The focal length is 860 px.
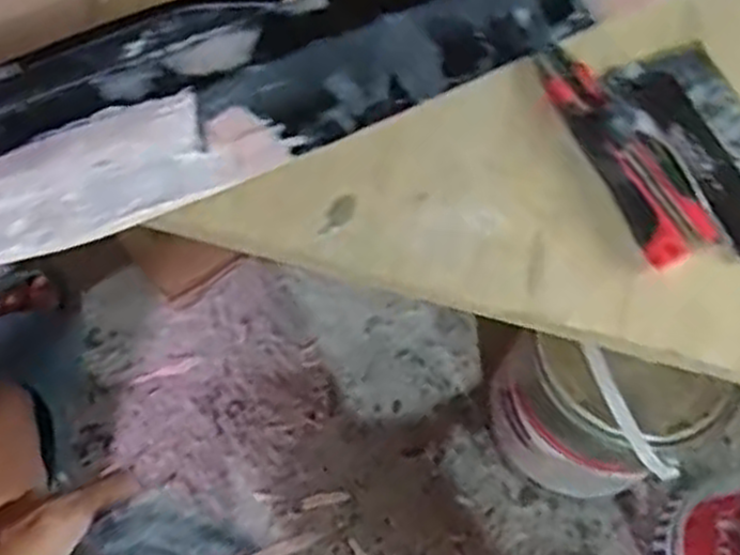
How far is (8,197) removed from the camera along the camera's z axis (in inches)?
16.46

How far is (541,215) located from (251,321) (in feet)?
1.50

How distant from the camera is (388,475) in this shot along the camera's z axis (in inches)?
31.77

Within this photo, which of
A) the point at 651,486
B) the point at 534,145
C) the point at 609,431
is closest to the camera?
the point at 534,145

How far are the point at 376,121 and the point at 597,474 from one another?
37.6 cm

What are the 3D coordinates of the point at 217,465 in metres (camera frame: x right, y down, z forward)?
(-0.143, 0.175, 0.814)

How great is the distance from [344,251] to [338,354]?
1.365 feet

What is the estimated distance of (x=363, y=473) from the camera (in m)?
0.81

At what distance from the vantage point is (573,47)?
1.620 feet

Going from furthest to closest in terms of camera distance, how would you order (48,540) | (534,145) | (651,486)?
1. (651,486)
2. (534,145)
3. (48,540)

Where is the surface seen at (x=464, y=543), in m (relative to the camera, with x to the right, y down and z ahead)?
(0.086, 0.240, 0.792)

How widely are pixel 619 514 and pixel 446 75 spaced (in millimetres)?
504

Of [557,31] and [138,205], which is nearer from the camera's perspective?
[138,205]

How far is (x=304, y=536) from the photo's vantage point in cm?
78.9

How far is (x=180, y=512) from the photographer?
1.459 feet

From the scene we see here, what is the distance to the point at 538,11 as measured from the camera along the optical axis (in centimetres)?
49.3

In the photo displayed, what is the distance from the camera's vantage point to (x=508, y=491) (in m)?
0.81

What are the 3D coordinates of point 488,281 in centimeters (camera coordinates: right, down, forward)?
(6.2, 0.2, 45.2)

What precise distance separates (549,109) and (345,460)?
446mm

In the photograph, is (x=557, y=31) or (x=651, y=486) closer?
(x=557, y=31)

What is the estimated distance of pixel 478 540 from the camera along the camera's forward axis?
0.79 m

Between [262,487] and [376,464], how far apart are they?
0.11 meters

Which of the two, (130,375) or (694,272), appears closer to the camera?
(694,272)
